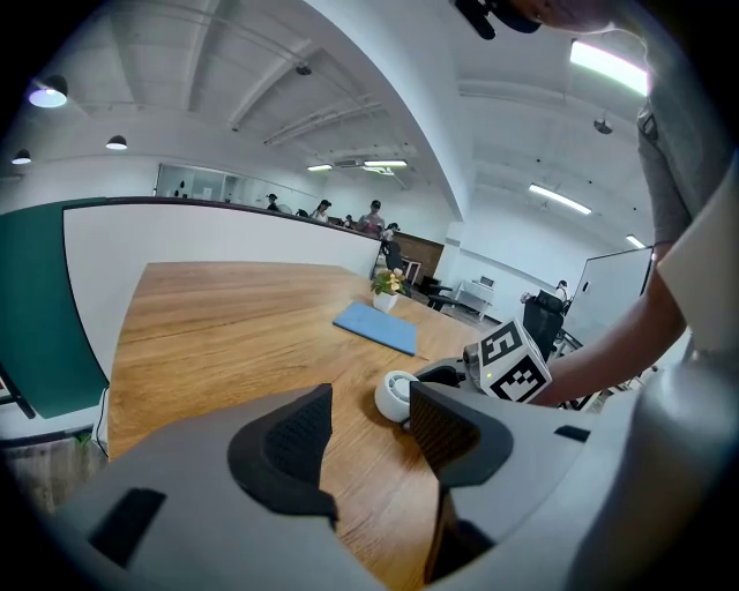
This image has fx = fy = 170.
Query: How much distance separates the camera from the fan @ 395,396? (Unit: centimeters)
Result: 21
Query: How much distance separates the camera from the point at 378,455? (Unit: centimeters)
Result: 16
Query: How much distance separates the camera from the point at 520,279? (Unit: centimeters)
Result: 348
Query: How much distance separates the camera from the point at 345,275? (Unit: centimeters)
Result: 96
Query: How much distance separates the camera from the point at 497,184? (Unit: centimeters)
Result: 321
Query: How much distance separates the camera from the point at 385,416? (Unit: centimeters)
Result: 21
